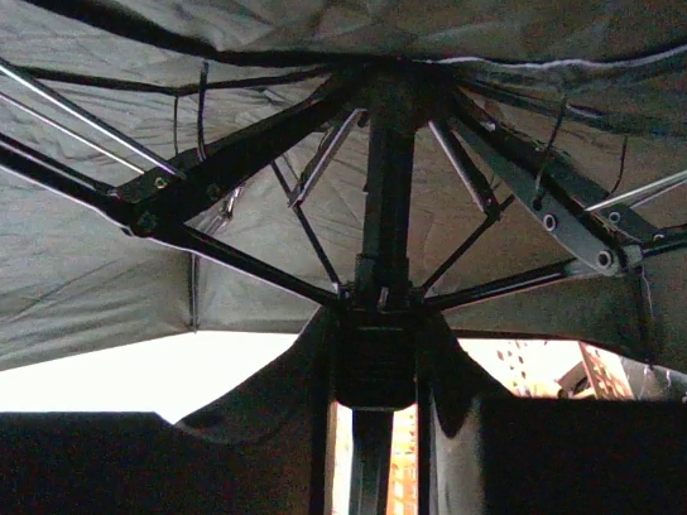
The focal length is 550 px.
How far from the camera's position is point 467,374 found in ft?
0.30

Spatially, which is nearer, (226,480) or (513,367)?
(226,480)

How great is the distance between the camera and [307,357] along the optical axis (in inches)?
4.10

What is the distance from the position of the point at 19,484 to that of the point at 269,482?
3.6 cm

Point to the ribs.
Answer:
(215, 171)

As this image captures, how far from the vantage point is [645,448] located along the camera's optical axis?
0.03 meters

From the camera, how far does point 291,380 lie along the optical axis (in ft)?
0.30

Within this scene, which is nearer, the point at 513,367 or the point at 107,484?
the point at 107,484

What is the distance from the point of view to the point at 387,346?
0.13 metres

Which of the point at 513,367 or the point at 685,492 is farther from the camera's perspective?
the point at 513,367

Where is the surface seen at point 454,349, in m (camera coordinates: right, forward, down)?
(0.022, 0.105, 0.018)

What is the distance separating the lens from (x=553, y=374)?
54.3 centimetres

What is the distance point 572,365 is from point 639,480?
21.92 inches

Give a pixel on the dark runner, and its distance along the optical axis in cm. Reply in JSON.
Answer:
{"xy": [375, 354], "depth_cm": 12.6}

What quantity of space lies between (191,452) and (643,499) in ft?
0.11

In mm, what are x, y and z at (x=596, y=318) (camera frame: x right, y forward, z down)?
(251, 516, 61)

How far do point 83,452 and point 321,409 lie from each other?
0.07m

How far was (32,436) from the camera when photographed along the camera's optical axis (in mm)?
35

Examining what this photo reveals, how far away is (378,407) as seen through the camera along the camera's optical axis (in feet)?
0.41
